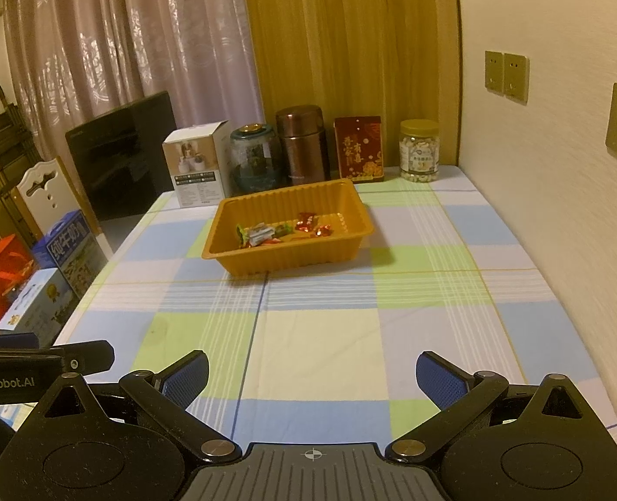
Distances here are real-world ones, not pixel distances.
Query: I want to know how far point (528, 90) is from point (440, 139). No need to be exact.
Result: Around 38 centimeters
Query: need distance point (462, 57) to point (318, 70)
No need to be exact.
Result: Around 37 centimeters
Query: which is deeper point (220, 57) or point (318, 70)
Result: Point (220, 57)
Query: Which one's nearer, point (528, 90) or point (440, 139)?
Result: Point (528, 90)
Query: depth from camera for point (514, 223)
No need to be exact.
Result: Around 55 centimeters
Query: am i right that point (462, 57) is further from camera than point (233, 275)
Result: Yes
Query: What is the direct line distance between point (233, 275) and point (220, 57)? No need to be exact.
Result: Around 140 centimeters
